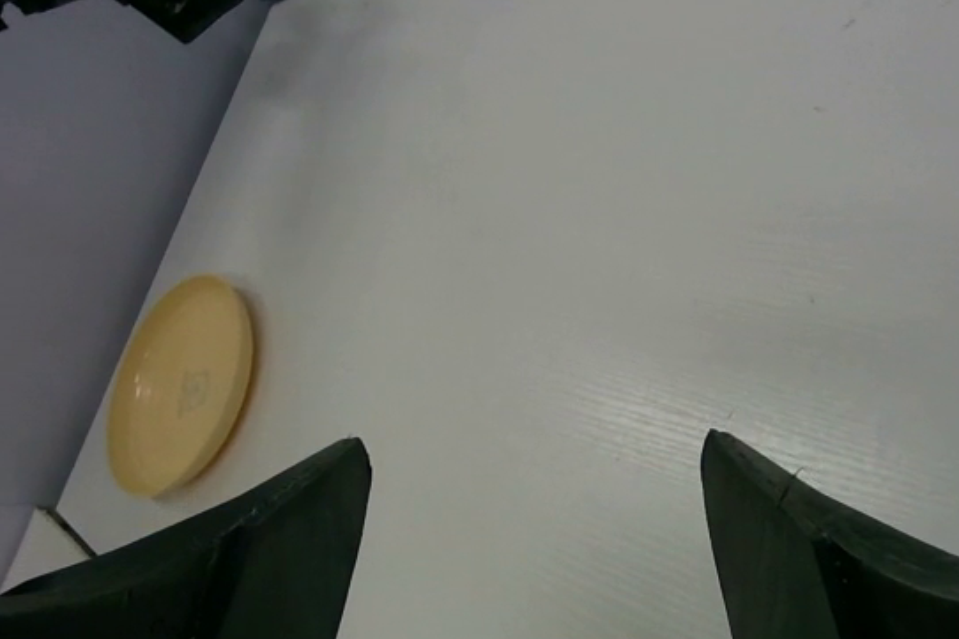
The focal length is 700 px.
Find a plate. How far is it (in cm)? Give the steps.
Pixel: (188, 358)
Edges: (145, 494), (217, 277)
Size in the image = sqrt((217 - 145)**2 + (494 - 277)**2) = 229 px
Actual size ~ 19.7 cm
Distance = focal length * actual size / size in the image = 700 * 19.7 / 229 = 60.2 cm
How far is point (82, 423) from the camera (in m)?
0.725
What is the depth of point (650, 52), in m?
0.430
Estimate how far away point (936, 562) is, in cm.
8.0
